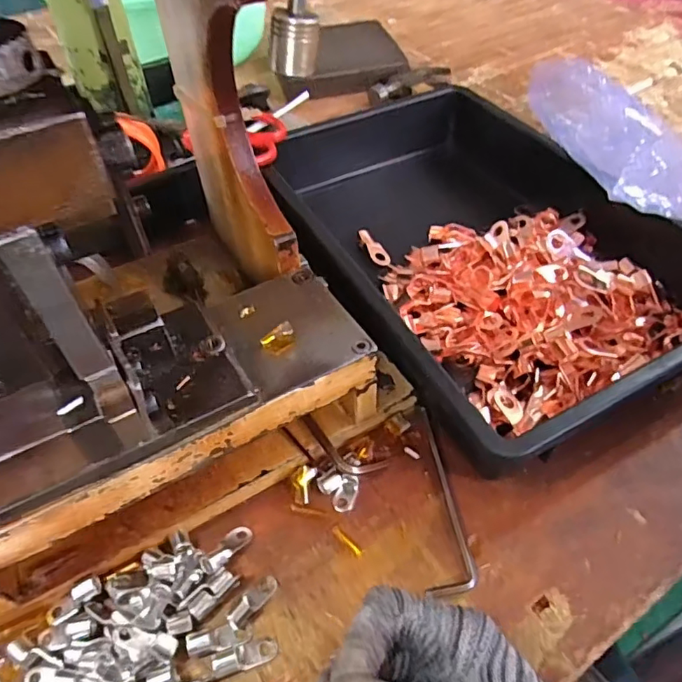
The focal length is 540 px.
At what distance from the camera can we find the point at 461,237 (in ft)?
1.539

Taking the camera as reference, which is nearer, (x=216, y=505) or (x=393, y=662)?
(x=393, y=662)

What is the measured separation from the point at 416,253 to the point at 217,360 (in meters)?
0.233

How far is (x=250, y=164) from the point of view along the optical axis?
0.354 metres

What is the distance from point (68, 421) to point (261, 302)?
0.135 meters

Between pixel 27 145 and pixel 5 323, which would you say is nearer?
pixel 27 145

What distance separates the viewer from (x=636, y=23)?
84.3 cm

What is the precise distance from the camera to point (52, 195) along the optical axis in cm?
15.9

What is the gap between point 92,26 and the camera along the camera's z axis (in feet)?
1.633

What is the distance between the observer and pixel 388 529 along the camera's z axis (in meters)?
0.320

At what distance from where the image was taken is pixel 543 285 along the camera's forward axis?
410 millimetres

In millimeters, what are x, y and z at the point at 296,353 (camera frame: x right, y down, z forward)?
(-25, 7, 303)

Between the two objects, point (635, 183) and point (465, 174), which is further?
point (465, 174)

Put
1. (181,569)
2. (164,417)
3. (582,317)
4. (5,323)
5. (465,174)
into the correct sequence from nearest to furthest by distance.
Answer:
(5,323)
(164,417)
(181,569)
(582,317)
(465,174)

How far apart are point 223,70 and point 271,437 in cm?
22.6

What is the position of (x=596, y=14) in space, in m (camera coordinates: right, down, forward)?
(0.408, -0.521, 0.860)

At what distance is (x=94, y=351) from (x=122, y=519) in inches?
5.94

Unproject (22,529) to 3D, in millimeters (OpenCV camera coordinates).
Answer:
(-145, 86, 246)

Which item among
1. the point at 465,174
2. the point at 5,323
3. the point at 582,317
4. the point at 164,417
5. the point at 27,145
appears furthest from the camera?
the point at 465,174

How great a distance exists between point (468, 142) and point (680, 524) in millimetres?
412

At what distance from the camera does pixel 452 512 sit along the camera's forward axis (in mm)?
326

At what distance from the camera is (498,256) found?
1.460 feet

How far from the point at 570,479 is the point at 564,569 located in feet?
0.190
